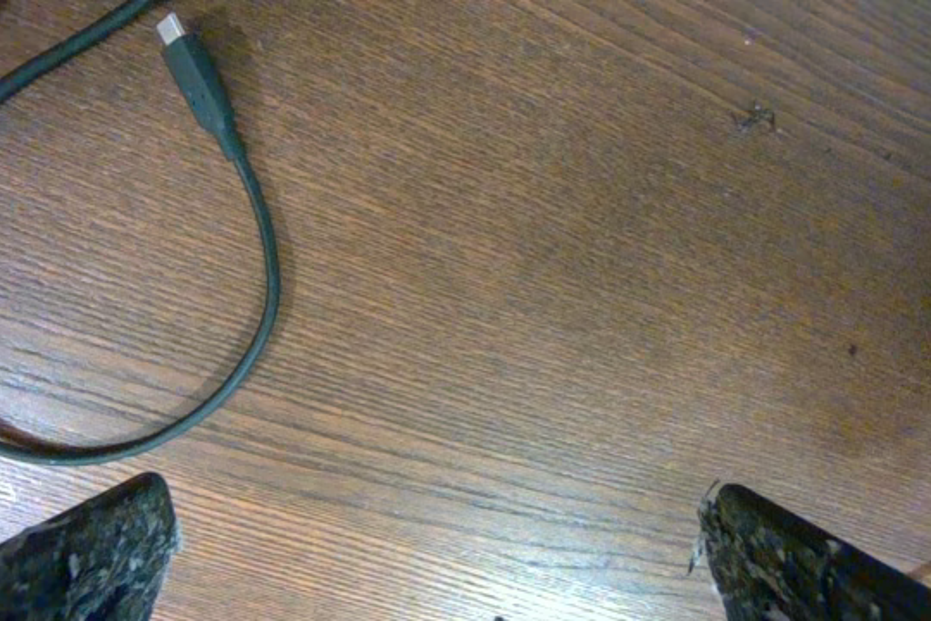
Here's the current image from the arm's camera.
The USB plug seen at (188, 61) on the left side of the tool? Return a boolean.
True

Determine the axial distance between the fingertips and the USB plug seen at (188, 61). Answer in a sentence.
Along the gripper's pointing direction, the USB plug seen at (188, 61) lies ahead of the fingertips by 0.102 m.

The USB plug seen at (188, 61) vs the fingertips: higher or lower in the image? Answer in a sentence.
The USB plug seen at (188, 61) is higher in the image.

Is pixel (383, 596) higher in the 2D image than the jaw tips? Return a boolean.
False.

